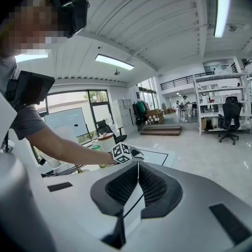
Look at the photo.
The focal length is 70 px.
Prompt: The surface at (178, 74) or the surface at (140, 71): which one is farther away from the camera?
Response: The surface at (178, 74)

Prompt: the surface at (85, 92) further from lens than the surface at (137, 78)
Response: No

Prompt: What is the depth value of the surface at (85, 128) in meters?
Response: 2.44 m

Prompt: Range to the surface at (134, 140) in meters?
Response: 3.11 m

